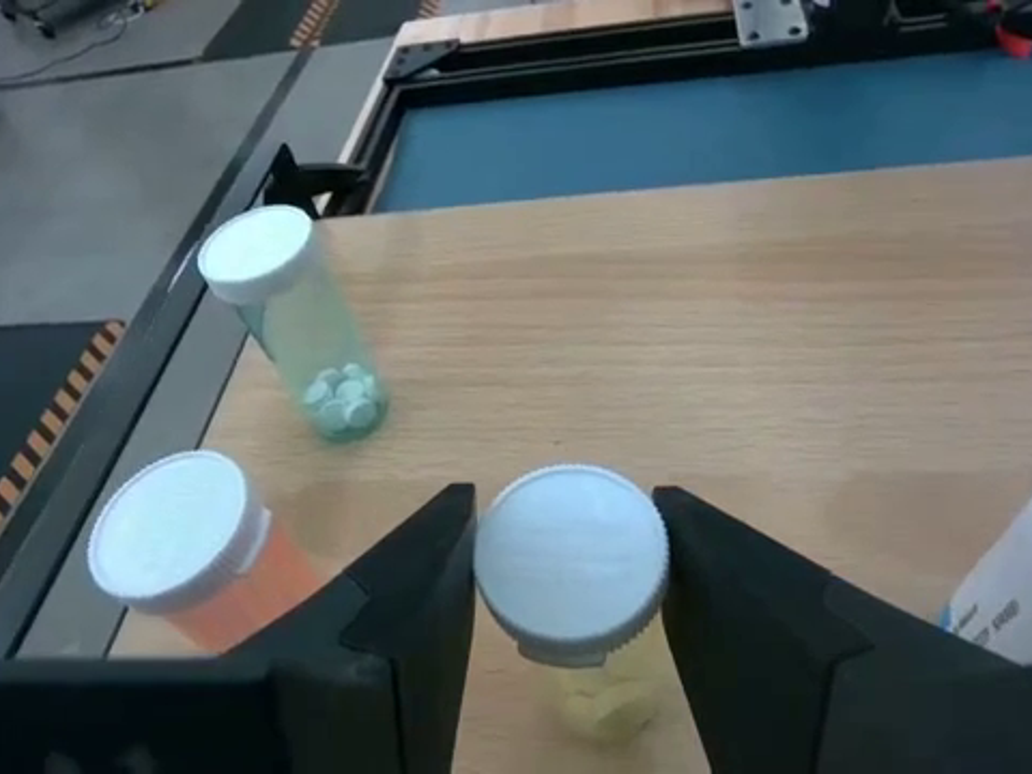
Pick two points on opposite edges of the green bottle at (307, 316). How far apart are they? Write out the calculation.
True span ≈ 6.3 cm
Opposite edges: (234, 218), (382, 416)
Span in the image = √((382 − 234)² + (416 − 218)²) = 247 px
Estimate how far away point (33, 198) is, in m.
2.350
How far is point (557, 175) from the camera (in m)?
0.503
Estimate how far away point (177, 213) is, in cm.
213.4
